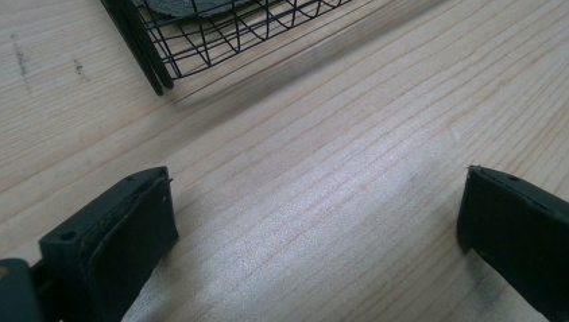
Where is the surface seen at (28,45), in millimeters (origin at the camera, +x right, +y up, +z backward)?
(-122, 55, -138)

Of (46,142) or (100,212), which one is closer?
(100,212)

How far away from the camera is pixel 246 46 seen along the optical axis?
5.39 inches

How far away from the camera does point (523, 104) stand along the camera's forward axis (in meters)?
0.12

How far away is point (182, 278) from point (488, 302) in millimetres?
95

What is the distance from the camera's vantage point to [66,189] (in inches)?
4.16

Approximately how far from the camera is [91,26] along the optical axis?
144 millimetres

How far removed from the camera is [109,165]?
110mm

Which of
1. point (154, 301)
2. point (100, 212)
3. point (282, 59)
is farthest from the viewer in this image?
point (282, 59)

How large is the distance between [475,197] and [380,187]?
0.03m

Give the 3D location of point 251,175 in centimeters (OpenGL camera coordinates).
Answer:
(-1.2, -0.5, -10.8)

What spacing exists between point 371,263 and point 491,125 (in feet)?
0.25

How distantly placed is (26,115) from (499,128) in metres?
0.19

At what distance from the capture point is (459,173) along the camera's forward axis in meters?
0.11

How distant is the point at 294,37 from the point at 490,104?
90mm

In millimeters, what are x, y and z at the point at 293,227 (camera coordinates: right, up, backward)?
(3, -22, -99)

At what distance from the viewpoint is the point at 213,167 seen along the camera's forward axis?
109 mm

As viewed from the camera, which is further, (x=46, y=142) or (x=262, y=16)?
(x=262, y=16)

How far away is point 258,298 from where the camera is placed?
9.0cm

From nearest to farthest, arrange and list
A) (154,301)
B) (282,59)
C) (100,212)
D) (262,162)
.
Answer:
(100,212) < (154,301) < (262,162) < (282,59)

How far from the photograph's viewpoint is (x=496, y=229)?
73 millimetres

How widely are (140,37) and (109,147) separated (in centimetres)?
4.6

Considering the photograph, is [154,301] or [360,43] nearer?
[154,301]
